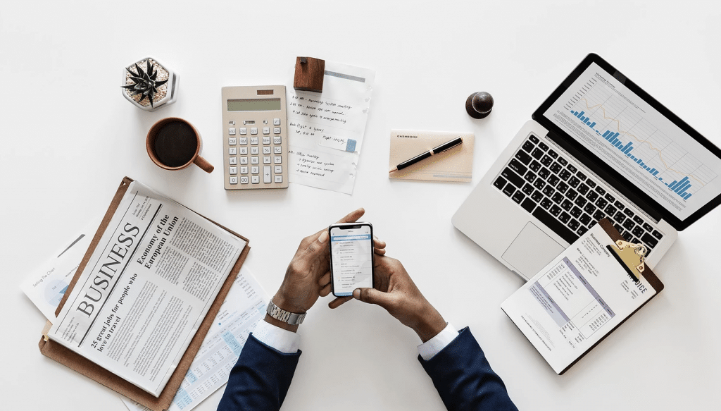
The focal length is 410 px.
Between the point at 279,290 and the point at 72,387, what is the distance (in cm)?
56

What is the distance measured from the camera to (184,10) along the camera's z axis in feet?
3.22

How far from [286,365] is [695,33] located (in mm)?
1217

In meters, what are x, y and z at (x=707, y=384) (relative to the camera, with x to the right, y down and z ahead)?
(0.81, 0.42, 0.96)

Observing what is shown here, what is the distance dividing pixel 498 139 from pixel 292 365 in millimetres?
707

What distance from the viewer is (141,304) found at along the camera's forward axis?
97cm

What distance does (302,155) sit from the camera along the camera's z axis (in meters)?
0.98

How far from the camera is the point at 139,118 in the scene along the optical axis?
988 mm

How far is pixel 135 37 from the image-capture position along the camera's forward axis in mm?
987

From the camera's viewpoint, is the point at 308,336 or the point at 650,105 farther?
the point at 308,336

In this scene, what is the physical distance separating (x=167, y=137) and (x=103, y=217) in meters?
0.26

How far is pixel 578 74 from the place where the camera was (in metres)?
0.84

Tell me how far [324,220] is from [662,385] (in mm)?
879

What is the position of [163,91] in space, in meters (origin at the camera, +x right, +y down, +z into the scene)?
(-0.45, -0.26, 0.94)

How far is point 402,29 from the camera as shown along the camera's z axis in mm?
987

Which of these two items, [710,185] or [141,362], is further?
[141,362]

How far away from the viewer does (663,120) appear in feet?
2.65

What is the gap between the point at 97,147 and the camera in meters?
0.99

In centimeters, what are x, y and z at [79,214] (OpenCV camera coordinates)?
(-67, 2, 98)

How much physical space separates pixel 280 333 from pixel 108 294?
1.39 feet
